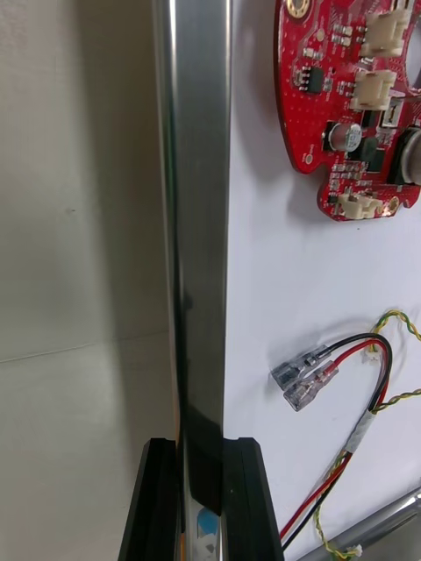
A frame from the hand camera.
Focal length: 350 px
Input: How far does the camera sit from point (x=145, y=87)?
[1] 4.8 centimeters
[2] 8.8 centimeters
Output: 2
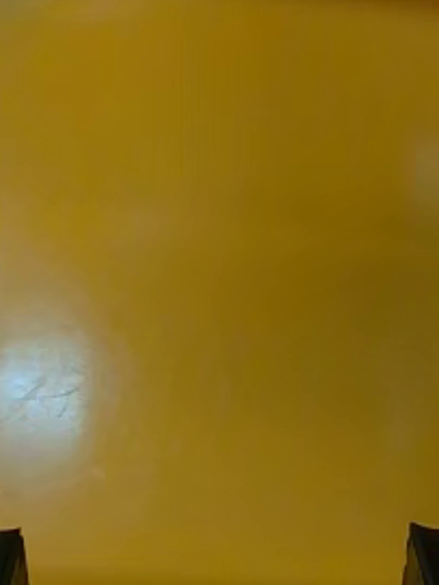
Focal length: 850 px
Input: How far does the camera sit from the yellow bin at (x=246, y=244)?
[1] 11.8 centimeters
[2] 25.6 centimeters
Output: 2
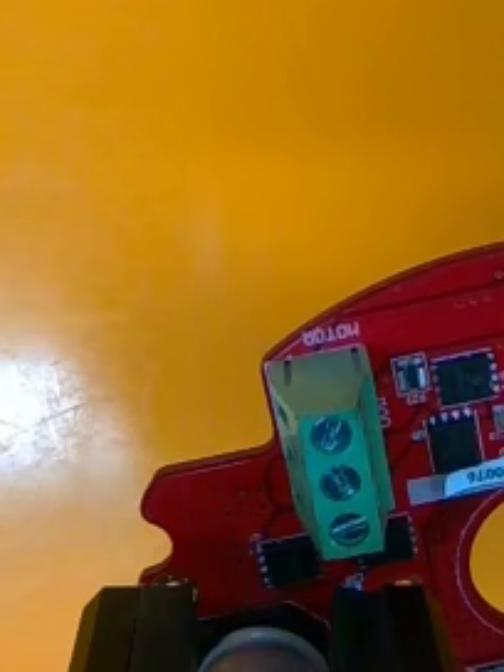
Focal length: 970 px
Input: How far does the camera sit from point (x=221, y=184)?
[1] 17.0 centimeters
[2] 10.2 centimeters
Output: 1
